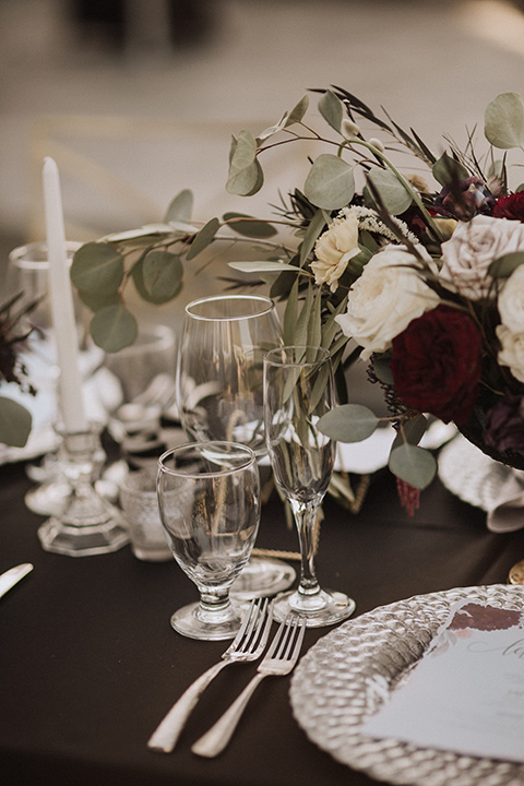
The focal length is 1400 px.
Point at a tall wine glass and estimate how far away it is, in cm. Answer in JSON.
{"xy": [229, 393], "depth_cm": 107.4}
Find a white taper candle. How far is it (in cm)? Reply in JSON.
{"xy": [62, 304], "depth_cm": 115.2}
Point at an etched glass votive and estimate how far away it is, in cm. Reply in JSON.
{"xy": [143, 516], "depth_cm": 111.6}
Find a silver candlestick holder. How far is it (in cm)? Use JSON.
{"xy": [83, 501], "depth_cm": 119.1}
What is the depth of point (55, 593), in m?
1.084
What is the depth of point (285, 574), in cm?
110.0
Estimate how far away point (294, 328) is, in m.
1.083
